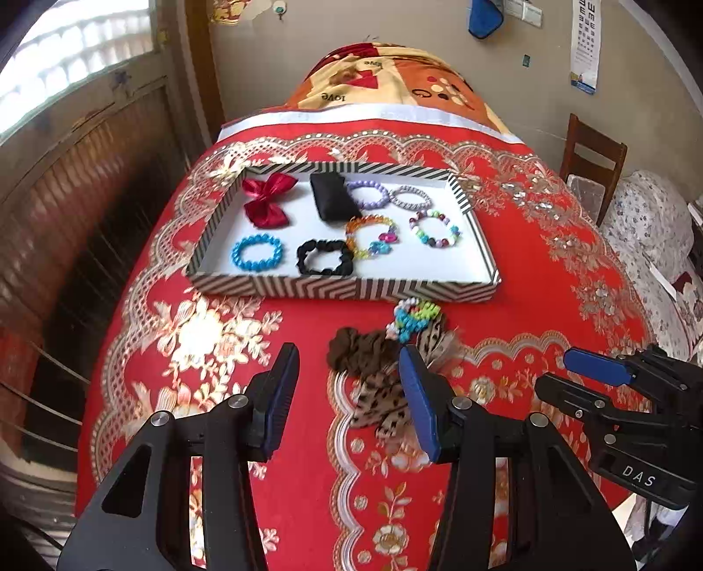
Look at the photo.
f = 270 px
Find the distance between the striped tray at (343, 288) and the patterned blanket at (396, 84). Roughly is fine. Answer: My estimate is 56 cm.
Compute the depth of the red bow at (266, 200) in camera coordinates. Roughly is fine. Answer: Looks like 35 cm.
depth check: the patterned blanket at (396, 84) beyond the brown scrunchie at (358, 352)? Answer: yes
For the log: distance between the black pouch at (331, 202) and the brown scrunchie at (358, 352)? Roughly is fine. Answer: The distance is about 19 cm.
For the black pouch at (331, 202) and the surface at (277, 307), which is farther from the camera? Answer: I'd go with the black pouch at (331, 202).
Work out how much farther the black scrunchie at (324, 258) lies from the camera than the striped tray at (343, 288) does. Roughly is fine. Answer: Approximately 5 cm.
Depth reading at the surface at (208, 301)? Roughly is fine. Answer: Looks like 28 cm.
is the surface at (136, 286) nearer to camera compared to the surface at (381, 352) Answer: no
